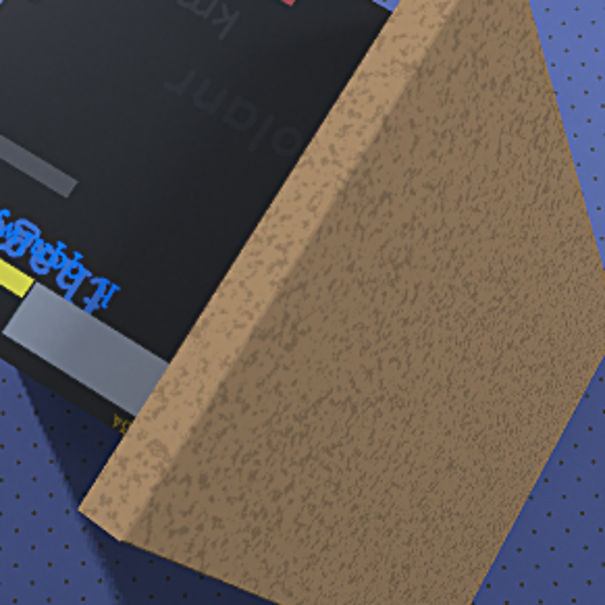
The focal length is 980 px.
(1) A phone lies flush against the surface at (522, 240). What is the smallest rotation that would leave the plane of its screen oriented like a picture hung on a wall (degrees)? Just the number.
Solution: 29
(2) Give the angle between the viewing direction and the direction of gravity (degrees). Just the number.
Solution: 11
